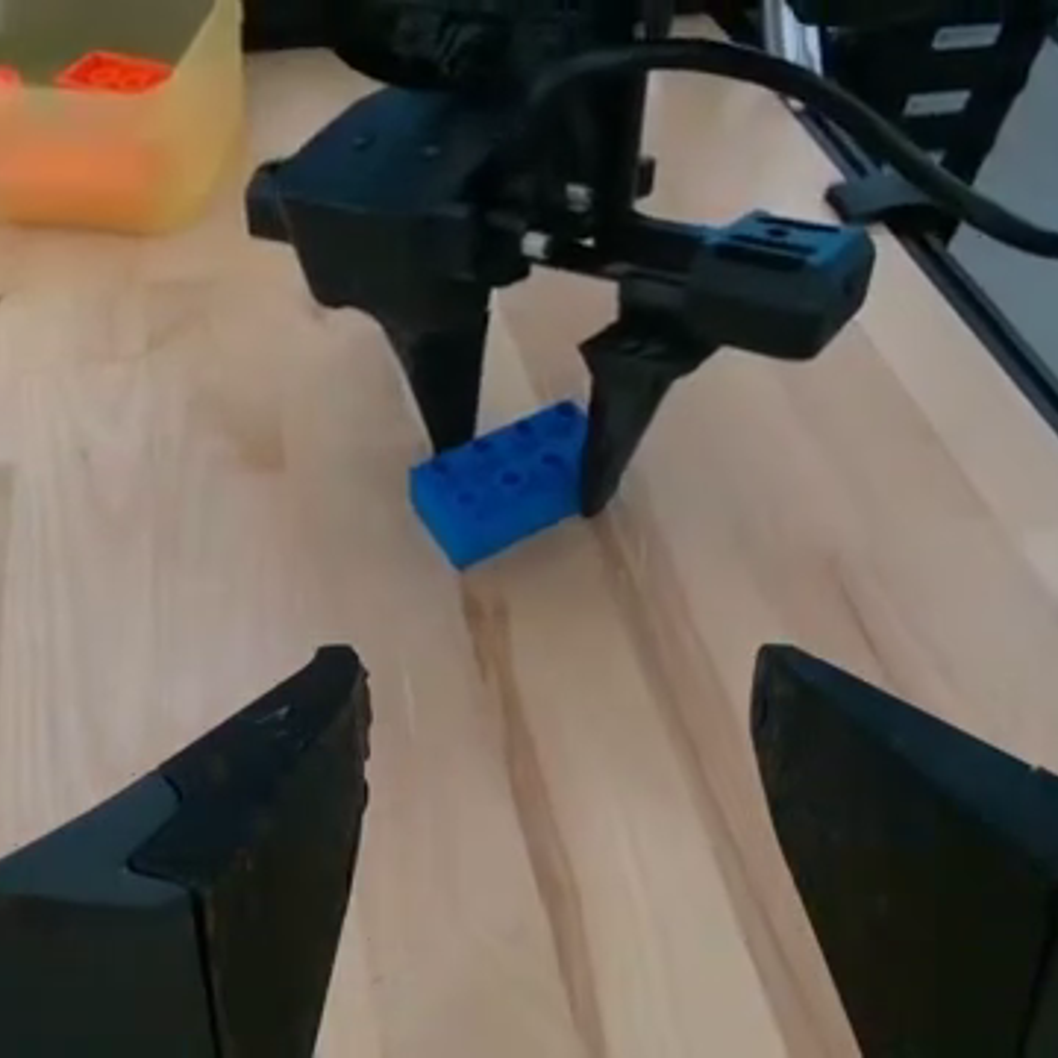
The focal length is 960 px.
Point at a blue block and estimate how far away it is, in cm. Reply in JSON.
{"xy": [495, 489], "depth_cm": 30.0}
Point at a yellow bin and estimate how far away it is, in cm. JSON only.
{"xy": [57, 121], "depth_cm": 36.7}
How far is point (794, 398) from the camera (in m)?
0.357
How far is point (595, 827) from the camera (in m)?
0.254
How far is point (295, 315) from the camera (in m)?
0.379
